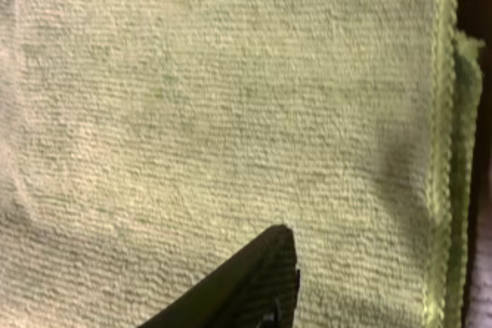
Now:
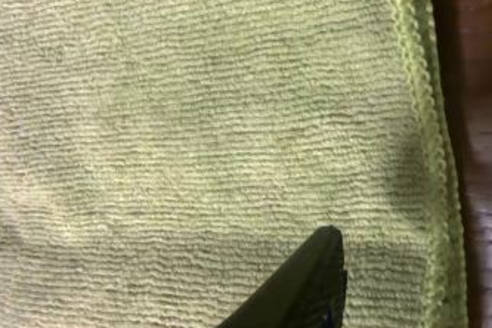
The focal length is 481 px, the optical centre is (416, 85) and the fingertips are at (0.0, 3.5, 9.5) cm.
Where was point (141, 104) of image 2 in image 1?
[170, 118]
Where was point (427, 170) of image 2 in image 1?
[431, 246]
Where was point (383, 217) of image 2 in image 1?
[382, 280]
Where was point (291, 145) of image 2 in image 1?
[310, 188]
